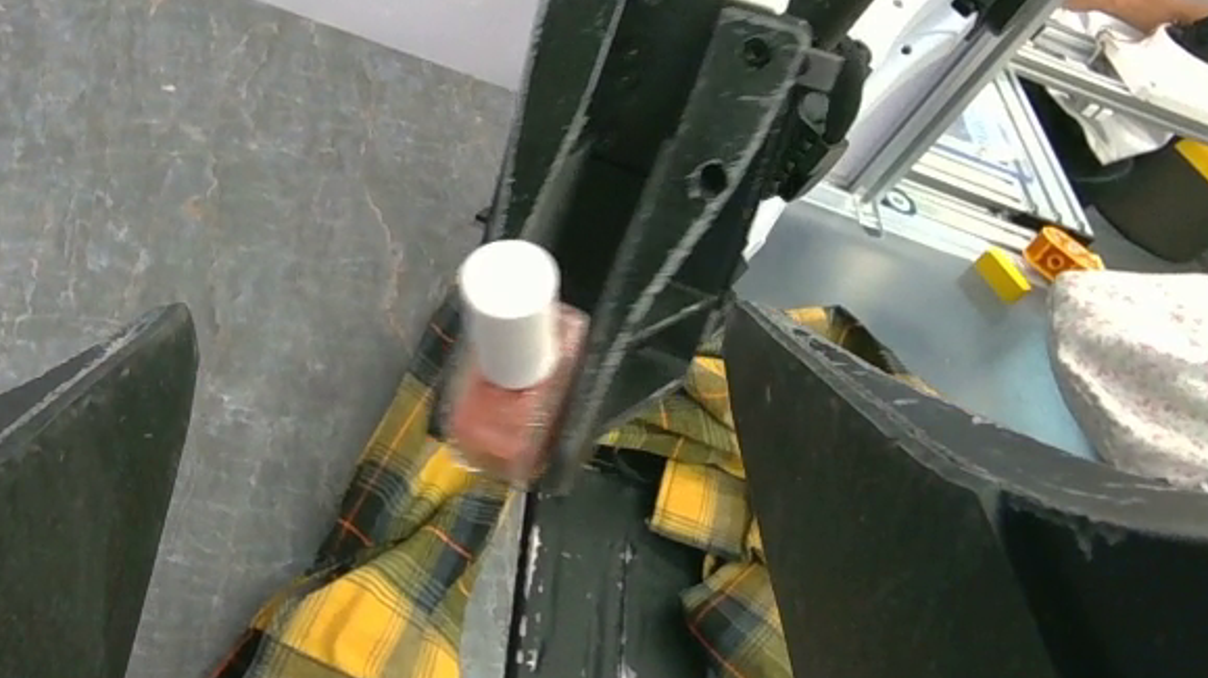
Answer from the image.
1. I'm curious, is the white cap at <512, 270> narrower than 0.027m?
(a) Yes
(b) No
(a) Yes
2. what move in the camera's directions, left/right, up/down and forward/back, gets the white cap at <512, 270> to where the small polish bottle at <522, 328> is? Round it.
right 0.00m, then down 0.01m, then forward 0.00m
